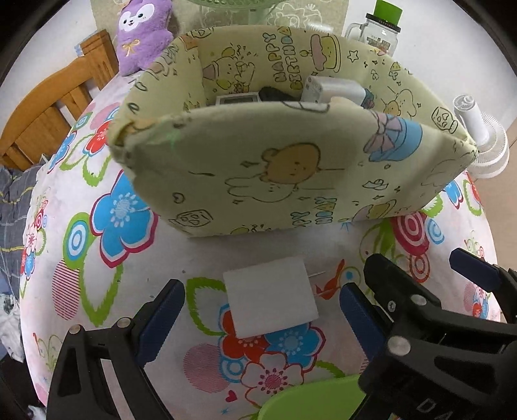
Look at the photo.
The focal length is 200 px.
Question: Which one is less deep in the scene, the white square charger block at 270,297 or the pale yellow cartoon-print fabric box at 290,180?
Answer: pale yellow cartoon-print fabric box

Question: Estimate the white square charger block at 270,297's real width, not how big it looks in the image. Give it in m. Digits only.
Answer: 0.045

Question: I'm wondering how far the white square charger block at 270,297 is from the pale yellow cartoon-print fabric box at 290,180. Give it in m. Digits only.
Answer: 0.061

